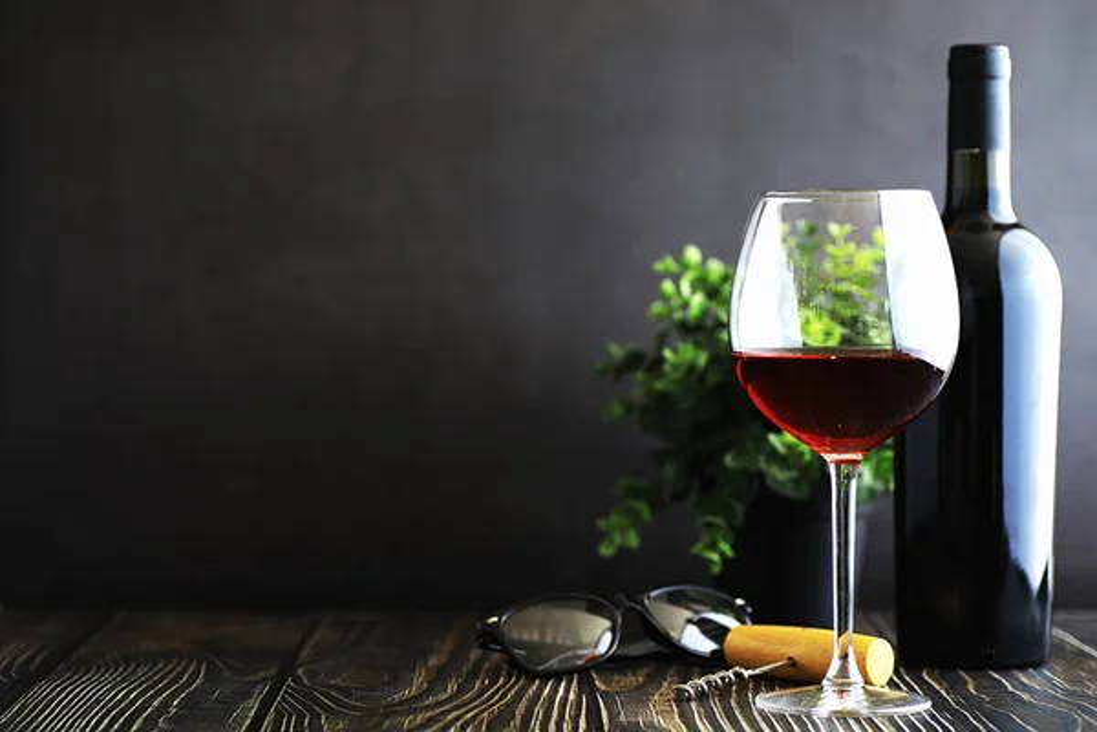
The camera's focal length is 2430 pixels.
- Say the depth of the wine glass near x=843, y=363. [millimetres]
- It's roughly 1020 millimetres from the lens.
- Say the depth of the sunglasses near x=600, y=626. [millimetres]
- It's roughly 1171 millimetres from the lens.
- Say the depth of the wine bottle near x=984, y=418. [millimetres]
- It's roughly 1132 millimetres from the lens.
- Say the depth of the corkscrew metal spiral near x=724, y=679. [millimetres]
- It's roughly 1122 millimetres from the lens.
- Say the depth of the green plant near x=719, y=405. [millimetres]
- It's roughly 1253 millimetres from the lens.
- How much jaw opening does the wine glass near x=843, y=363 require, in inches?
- Roughly 3.6 inches.
